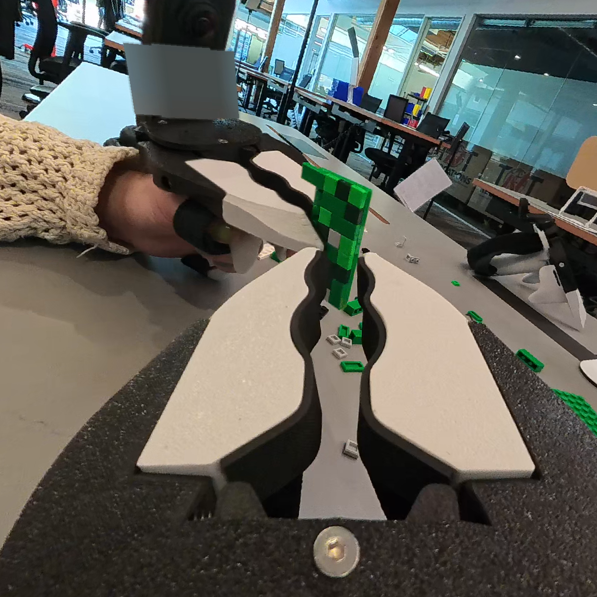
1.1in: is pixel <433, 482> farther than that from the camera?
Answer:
Yep
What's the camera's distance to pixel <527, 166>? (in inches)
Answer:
Approximately 169.5in
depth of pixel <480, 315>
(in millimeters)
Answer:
Approximately 415mm
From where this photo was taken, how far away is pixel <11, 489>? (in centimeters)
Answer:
Approximately 15.2cm
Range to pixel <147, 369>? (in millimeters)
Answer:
Approximately 85mm
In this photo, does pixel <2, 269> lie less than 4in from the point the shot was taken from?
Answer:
Nope
